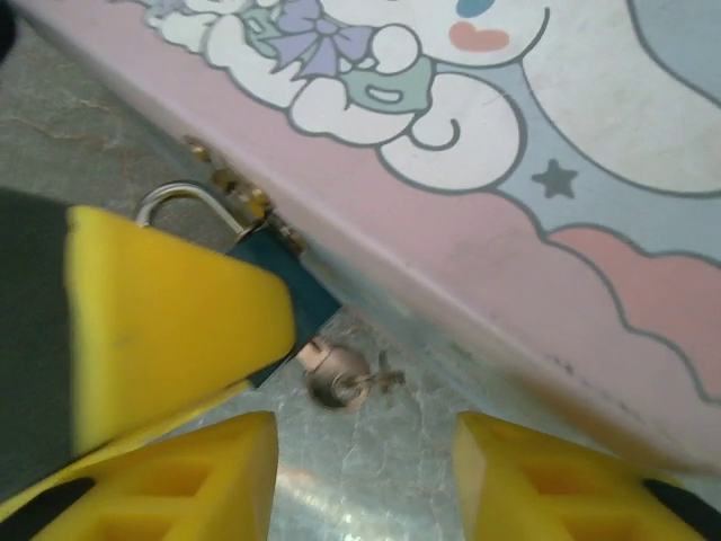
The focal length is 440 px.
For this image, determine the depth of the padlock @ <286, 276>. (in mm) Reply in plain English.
The padlock @ <286, 276> lies at roughly 91 mm from the camera.

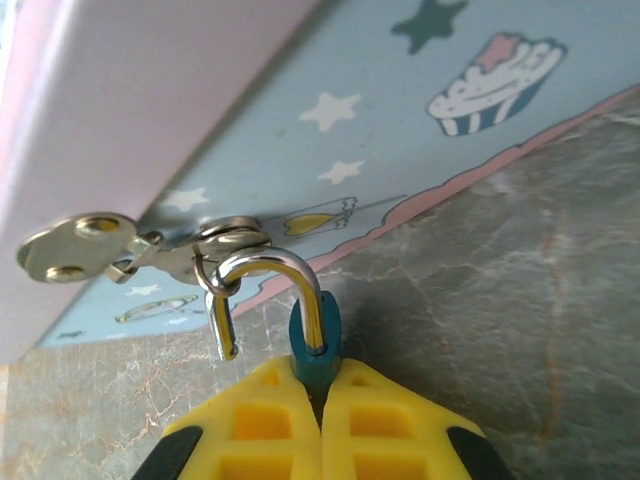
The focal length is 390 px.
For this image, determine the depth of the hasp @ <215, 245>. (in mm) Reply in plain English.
The hasp @ <215, 245> lies at roughly 71 mm from the camera.

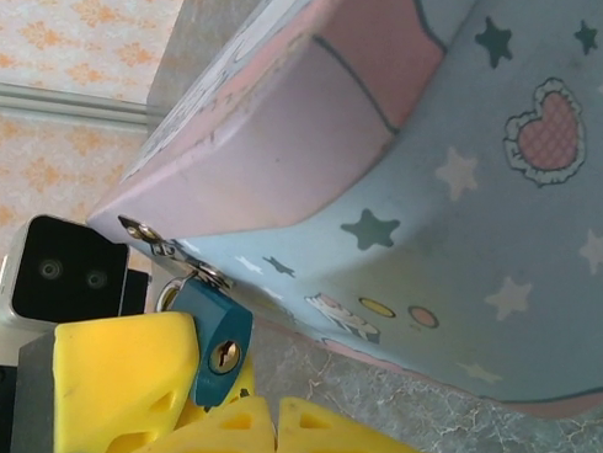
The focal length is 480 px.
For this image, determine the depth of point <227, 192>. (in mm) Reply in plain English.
Point <227, 192> lies at roughly 66 mm from the camera.

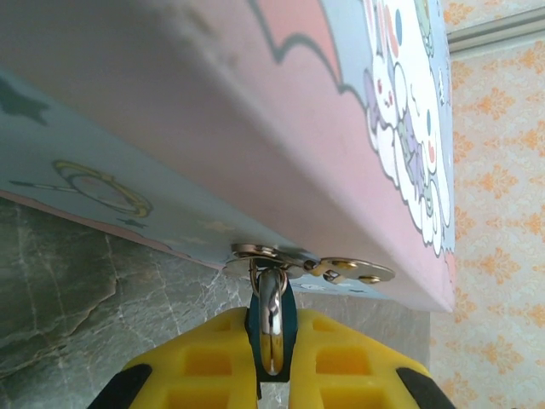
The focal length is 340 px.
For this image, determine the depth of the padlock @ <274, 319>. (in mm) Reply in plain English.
The padlock @ <274, 319> lies at roughly 70 mm from the camera.

